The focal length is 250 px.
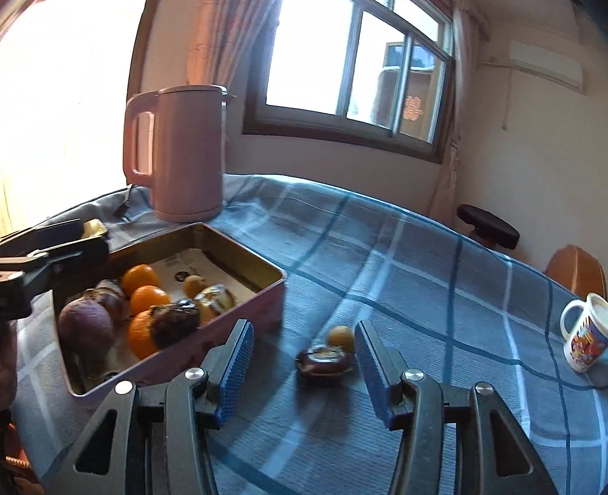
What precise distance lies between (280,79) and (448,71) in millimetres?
1630

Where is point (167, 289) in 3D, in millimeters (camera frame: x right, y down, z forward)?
(-145, 43, 234)

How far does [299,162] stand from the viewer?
1.28 metres

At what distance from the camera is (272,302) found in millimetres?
205

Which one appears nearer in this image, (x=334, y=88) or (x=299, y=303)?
(x=299, y=303)

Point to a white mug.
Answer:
[590, 334]

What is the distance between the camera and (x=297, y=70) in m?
1.10

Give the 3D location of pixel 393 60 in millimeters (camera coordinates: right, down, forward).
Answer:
(645, -1361, 1343)

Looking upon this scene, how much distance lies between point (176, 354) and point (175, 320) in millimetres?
23

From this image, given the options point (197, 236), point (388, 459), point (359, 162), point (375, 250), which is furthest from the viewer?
point (359, 162)

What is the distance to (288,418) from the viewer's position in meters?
0.14

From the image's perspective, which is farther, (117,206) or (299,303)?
(117,206)

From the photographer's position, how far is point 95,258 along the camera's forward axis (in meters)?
0.11

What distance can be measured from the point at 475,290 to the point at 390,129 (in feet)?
5.43

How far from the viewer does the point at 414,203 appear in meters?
2.02

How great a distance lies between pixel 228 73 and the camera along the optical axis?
77.6 centimetres

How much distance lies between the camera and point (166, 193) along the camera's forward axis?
0.36 metres

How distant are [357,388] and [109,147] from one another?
3.999 feet
